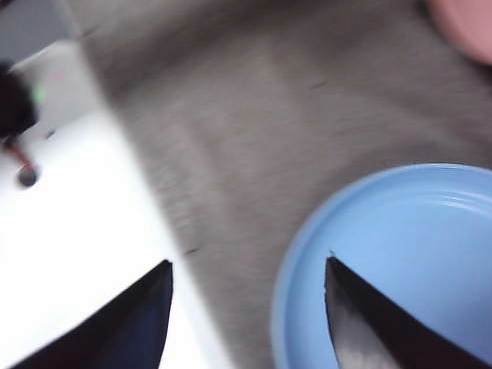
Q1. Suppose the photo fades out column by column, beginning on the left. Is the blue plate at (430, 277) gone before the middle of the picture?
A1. no

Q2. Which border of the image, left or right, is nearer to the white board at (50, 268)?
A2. left

